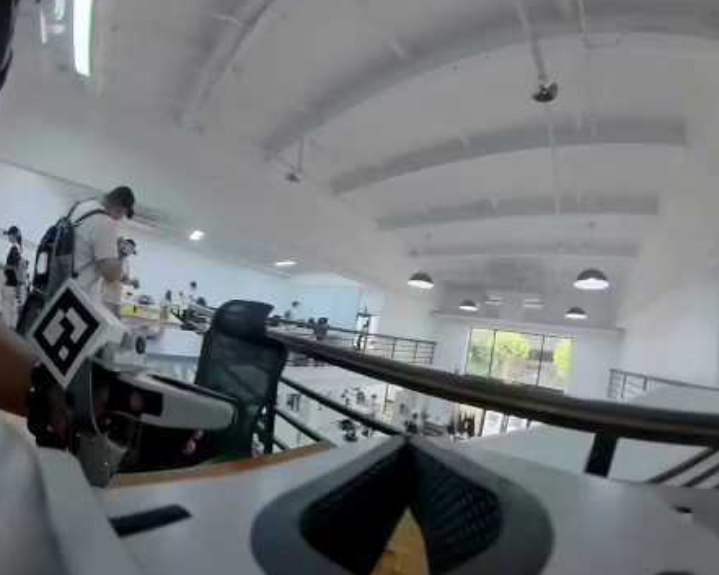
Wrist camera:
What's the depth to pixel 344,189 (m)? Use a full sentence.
The distance between the camera and pixel 344,189 comes out to 4.5 m.
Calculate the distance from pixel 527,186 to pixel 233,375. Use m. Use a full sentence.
The actual distance between pixel 527,186 and pixel 233,375 is close to 4.3 m.
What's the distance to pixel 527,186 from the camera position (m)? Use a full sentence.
Along the camera's viewing axis, pixel 527,186 is 3.2 m out.
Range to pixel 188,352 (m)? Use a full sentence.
The z-distance from the camera to pixel 188,352 is 1.5 m.
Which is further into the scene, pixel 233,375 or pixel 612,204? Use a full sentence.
Of pixel 233,375 and pixel 612,204, the more remote from the camera is pixel 612,204.
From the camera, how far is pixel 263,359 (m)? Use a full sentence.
Seen from the camera, pixel 263,359 lies at a depth of 1.0 m.
